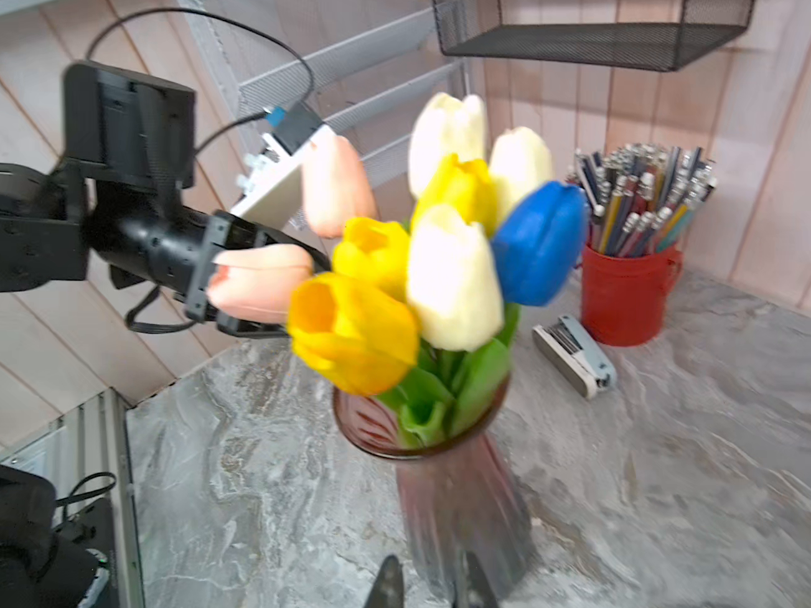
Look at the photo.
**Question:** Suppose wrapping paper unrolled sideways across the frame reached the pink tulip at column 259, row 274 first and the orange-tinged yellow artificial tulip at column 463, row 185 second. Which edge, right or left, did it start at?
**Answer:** left

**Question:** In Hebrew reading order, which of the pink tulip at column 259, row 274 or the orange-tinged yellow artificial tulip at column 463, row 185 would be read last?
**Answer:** the pink tulip

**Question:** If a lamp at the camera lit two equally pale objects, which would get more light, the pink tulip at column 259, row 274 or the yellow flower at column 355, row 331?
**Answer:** the yellow flower

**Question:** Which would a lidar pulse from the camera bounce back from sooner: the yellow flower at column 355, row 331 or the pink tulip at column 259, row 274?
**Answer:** the yellow flower

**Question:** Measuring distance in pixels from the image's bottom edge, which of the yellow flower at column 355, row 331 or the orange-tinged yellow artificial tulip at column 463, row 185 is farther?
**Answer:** the orange-tinged yellow artificial tulip

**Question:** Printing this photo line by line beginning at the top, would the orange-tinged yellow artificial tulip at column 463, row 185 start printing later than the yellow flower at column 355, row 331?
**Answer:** no

